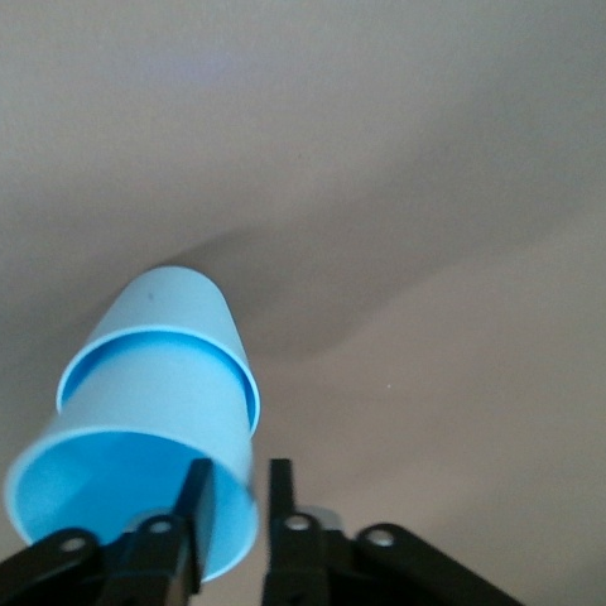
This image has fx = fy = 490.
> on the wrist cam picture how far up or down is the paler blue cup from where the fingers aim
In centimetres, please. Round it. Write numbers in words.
four centimetres up
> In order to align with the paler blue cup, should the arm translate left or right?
left
